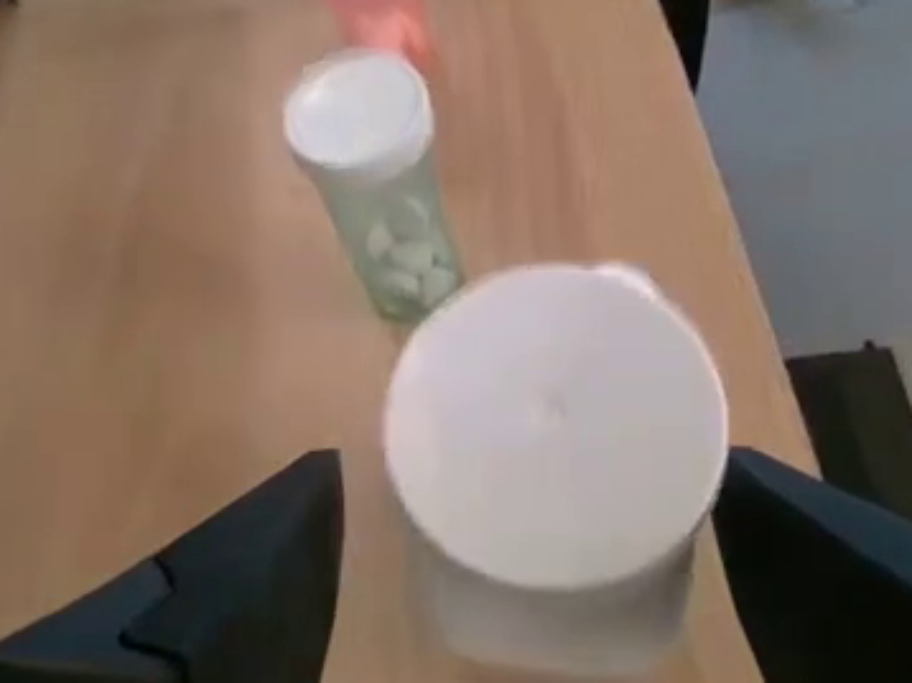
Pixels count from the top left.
Query: on the wrist cam picture how far up or down is the white cap at pixel <357, 113> from where the fingers aim
I need it in centimeters.
Result: 4.2 cm up
Query: Is the white cap at pixel <357, 113> leftward or rightward of the gripper?
Result: left
Query: Compute the distance along the gripper's forward axis from the finger tips to the white cap at pixel <357, 113>. I need it in centimeters.
Result: 5.6 cm
